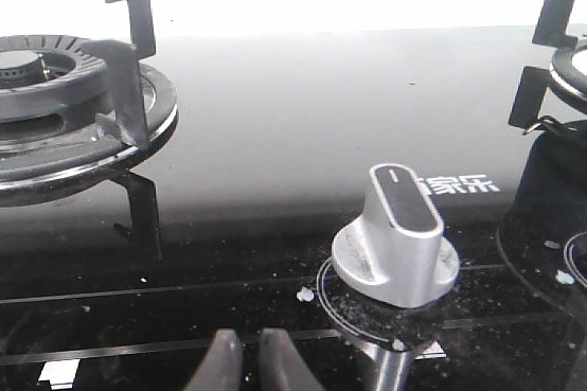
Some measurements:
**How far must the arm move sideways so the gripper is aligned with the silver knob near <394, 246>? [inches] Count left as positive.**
-1.8

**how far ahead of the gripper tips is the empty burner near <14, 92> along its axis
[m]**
0.198

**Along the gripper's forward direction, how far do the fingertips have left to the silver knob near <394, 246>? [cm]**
5.4

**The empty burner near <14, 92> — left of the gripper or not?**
Yes

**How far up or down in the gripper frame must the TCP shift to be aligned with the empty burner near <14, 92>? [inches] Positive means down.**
-1.4

